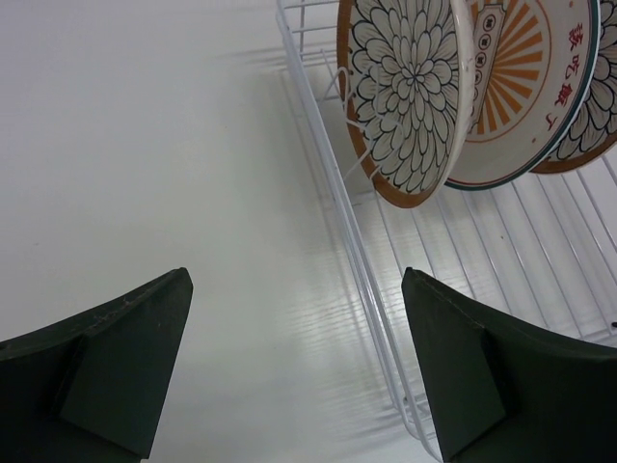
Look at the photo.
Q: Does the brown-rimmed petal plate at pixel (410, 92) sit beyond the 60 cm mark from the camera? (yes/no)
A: No
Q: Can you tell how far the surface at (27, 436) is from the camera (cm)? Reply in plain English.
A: That's 6.6 cm.
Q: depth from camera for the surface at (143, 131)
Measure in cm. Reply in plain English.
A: Depth: 37.9 cm.
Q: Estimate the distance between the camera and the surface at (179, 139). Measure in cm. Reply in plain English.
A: Looks like 38.2 cm.
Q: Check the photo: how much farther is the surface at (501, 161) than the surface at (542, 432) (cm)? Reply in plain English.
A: Something like 23.8 cm.
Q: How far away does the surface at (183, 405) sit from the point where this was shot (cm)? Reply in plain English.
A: The surface at (183, 405) sits about 30.9 cm away.
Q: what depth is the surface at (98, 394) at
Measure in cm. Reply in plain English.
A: Its depth is about 8.5 cm.
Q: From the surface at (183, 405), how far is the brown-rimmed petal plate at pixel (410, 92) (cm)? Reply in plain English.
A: 30.9 cm
